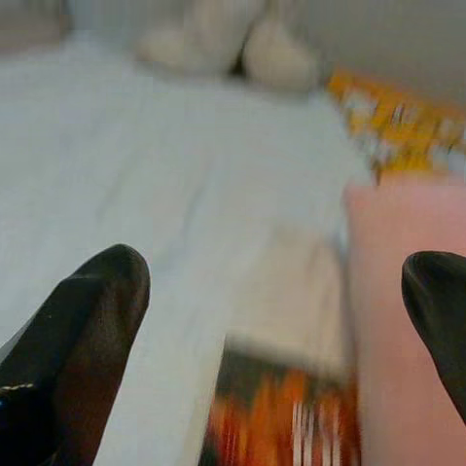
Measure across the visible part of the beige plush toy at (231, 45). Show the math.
Real size ≈ 40.7 cm
Endpoints: (138, 45), (304, 45)
Size in the image = 304 - 138 = 166 px
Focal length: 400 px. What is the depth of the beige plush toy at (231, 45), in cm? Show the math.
Distance = focal length × real size / size in the image = 400 × 40.7 / 166 = 98.1 cm
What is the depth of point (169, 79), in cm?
89.8
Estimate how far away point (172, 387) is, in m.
0.273
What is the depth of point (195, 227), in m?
0.442
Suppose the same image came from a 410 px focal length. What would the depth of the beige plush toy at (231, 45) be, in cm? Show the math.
Distance = focal length × real size / size in the image = 410 × 40.7 / 166 = 100.5 cm
